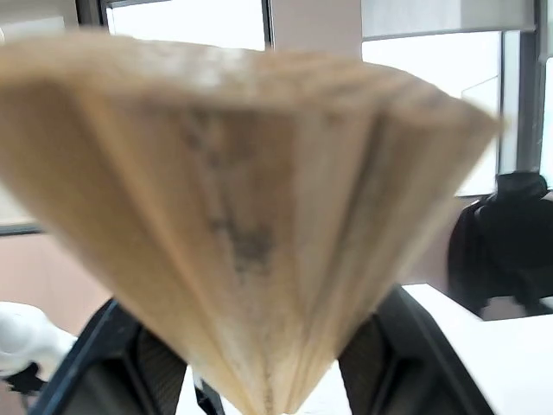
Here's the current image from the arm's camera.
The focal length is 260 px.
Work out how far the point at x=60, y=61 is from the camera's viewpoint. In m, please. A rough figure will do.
approx. 0.06 m
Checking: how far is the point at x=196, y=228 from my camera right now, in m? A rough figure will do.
approx. 0.05 m
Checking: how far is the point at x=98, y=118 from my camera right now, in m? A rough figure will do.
approx. 0.05 m
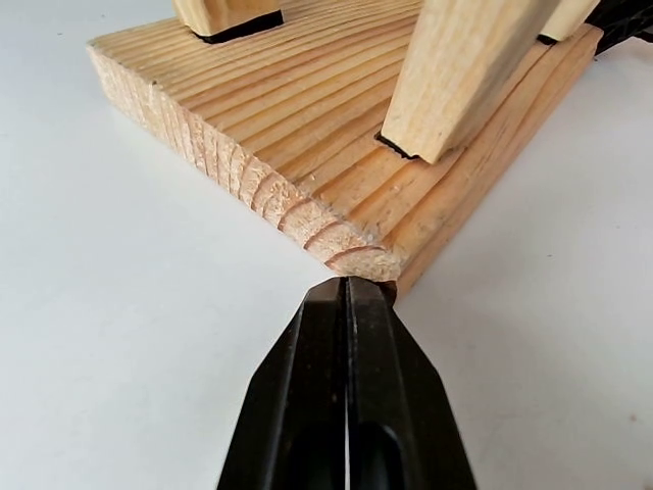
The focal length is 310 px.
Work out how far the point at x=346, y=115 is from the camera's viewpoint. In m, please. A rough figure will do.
approx. 0.11 m
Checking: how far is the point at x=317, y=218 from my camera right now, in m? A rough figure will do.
approx. 0.09 m
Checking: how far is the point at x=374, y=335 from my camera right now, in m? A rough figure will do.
approx. 0.07 m
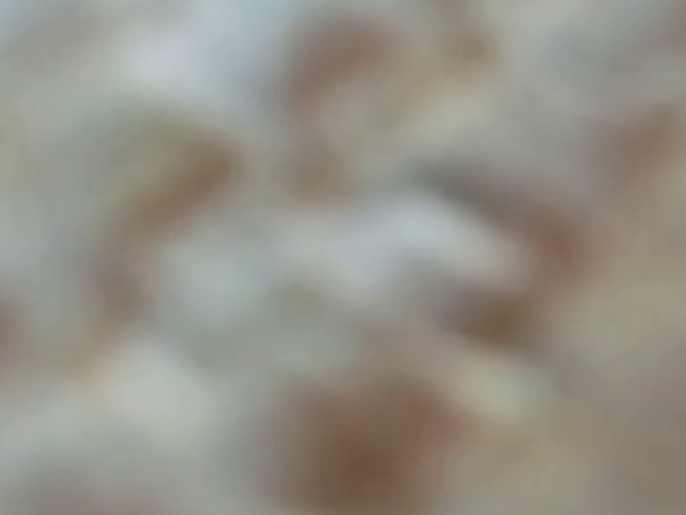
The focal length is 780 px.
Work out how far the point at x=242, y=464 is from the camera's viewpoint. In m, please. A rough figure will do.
approx. 0.07 m
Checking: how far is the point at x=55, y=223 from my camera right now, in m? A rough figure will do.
approx. 0.08 m
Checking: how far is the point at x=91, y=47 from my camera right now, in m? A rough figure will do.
approx. 0.10 m
